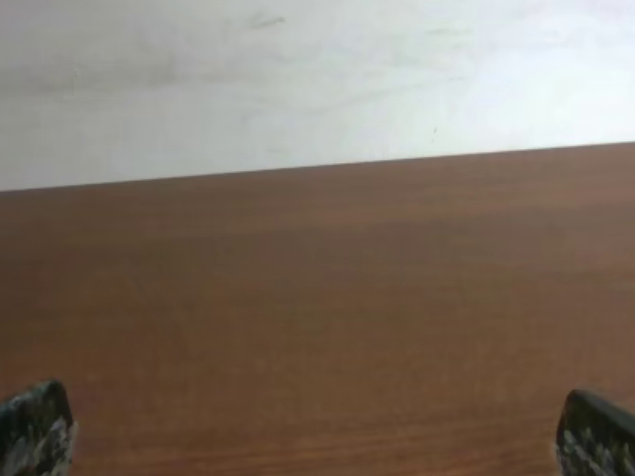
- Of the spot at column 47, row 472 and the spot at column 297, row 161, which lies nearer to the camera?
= spot at column 47, row 472
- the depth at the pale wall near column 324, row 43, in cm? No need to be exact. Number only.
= 56
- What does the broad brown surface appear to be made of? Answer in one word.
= Wood
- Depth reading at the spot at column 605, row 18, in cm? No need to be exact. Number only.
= 54
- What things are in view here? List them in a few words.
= Brown surface, pale surface behind it, dark gripper tips
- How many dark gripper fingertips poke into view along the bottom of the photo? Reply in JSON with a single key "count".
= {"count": 2}
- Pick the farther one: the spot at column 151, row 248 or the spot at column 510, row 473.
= spot at column 151, row 248
